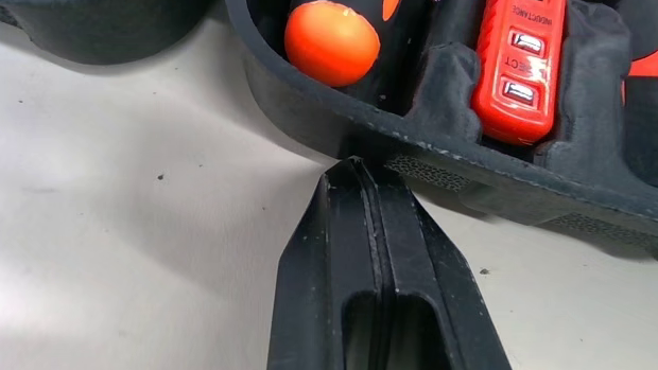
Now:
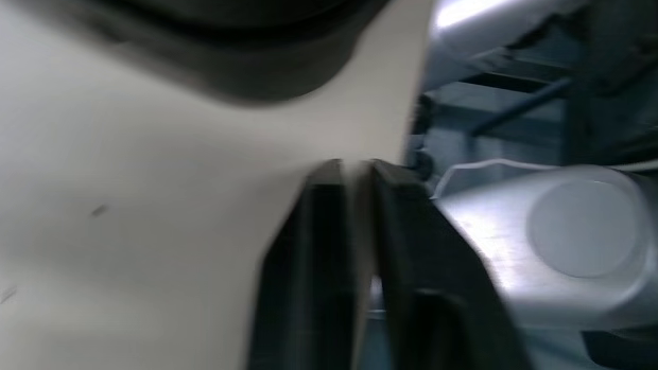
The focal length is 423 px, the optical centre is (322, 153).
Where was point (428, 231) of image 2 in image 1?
on the gripper
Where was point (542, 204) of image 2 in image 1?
out of view
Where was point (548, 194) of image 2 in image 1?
out of view
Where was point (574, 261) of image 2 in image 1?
out of view
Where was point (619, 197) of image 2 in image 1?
out of view
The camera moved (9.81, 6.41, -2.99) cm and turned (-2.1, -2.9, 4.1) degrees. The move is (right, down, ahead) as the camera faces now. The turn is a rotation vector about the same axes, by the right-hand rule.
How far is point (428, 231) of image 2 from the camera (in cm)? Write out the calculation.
Same point in image 1: it moves with the camera, so can't triangulate
Depth by eye ≈ 7.1 cm
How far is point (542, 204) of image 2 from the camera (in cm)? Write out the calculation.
Same point in image 1: out of view, so can't triangulate
Depth by eye ≈ 25.4 cm
